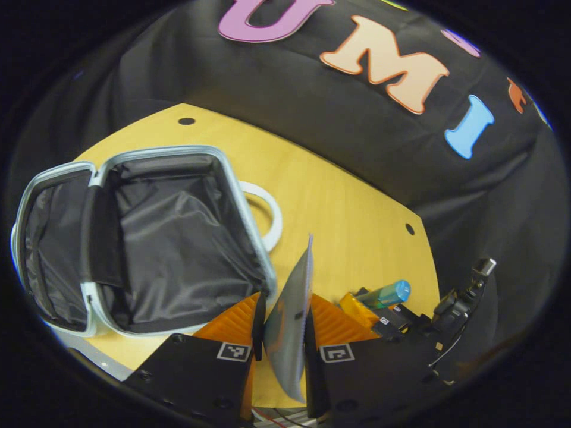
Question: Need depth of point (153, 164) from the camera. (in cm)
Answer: around 24.9cm

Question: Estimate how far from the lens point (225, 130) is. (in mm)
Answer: around 483mm

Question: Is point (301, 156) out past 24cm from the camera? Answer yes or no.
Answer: yes

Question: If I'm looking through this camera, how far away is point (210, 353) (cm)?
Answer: around 5.0cm

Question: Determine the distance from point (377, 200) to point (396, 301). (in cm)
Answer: around 46.4cm

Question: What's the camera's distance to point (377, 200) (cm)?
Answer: around 58.4cm

